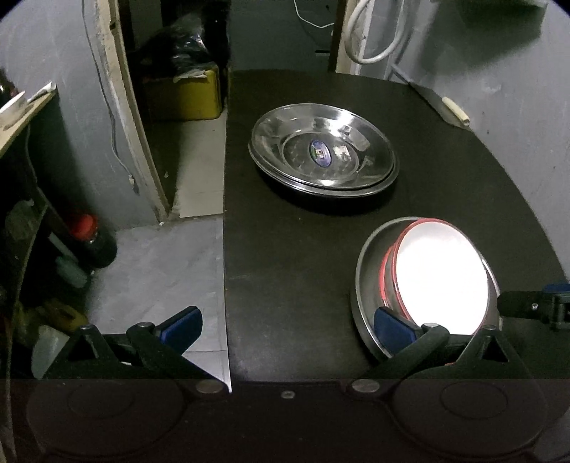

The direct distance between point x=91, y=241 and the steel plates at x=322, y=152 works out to 99.1 cm.
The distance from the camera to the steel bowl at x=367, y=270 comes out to 16.5 cm.
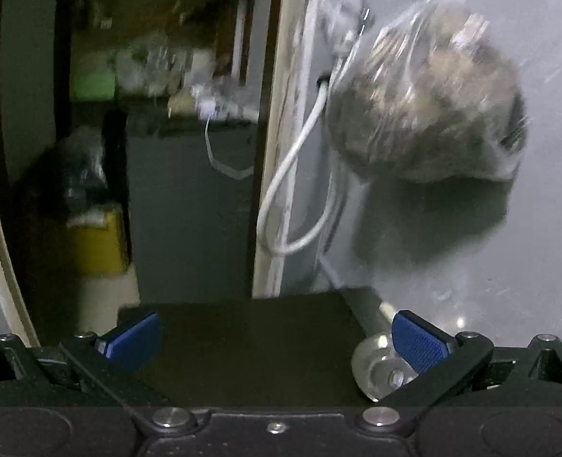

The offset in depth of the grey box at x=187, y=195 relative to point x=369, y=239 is 44.7 cm.
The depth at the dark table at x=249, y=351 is 49.6 cm.
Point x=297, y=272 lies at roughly 96.3 cm from the camera.
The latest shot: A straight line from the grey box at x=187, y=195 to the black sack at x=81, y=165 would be 75.1 cm long.
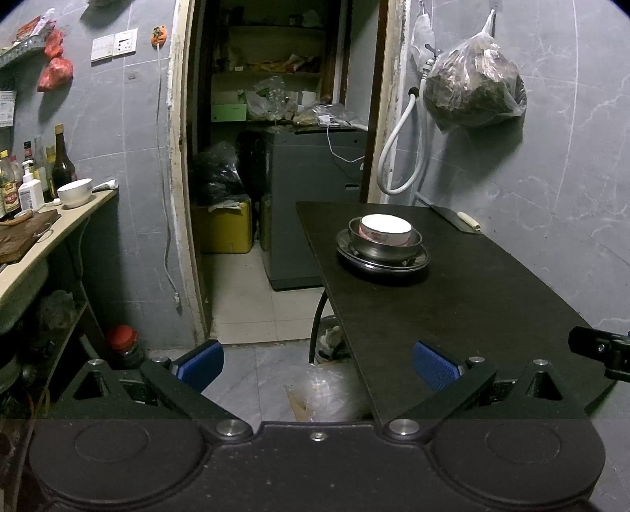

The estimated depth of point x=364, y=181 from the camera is 112.2 cm.
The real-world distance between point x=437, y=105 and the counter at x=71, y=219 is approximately 97.9 cm.
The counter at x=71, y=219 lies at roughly 56.0 cm from the camera.
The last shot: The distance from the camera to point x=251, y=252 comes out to 196.5 cm.
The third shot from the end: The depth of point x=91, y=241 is 84.0 cm.
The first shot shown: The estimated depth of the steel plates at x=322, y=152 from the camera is 29.0 cm.
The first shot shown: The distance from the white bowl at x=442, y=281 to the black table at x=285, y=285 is 11.6 cm.
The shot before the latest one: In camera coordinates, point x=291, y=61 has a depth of 70.2 cm.
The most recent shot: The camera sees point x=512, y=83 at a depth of 43.5 cm.
